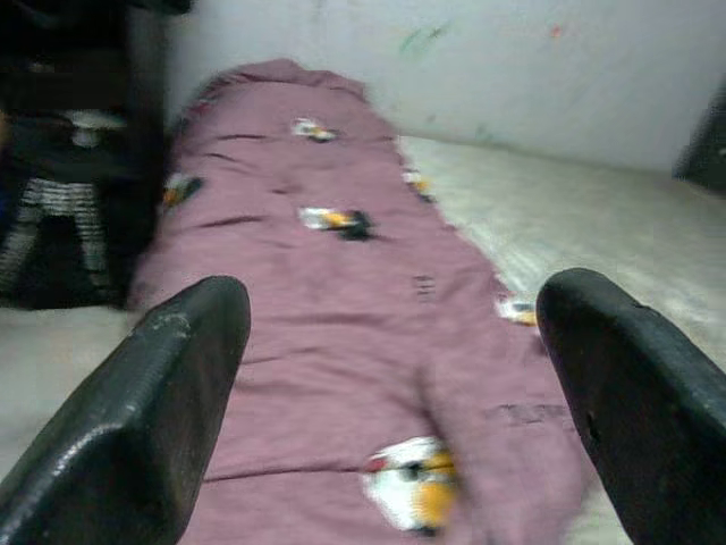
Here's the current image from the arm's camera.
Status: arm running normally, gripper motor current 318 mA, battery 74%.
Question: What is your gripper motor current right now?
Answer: 318 mA

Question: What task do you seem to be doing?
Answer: Handling or spreading out some fabric

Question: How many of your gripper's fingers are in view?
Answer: Two of my gripper's fingers are in view.

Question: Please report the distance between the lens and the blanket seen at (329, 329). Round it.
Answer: I'd say 53 centimetres.

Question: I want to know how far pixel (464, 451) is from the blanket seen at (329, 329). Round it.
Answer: That's roughly 22 centimetres.

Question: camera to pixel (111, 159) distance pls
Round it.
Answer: 102 centimetres or so.

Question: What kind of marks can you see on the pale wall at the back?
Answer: The wall has a few small green and red smudges on it.

